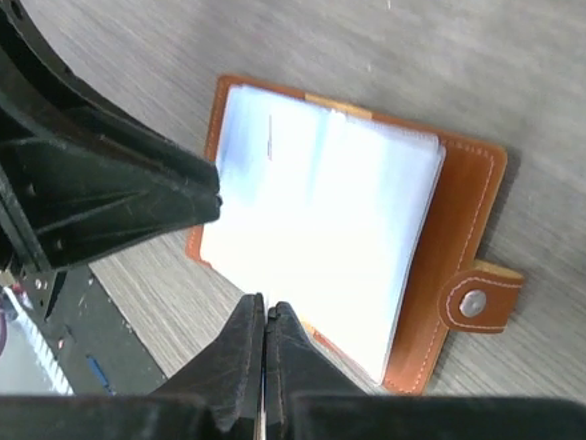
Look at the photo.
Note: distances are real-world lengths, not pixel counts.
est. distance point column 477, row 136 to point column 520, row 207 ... 3.0 cm
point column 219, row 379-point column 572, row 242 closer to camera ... Point column 219, row 379
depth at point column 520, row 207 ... 18.6 cm
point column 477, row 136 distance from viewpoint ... 19.5 cm
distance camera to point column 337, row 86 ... 23.6 cm
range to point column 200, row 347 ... 30.7 cm
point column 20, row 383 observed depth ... 47.9 cm
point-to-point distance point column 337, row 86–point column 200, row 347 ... 17.0 cm
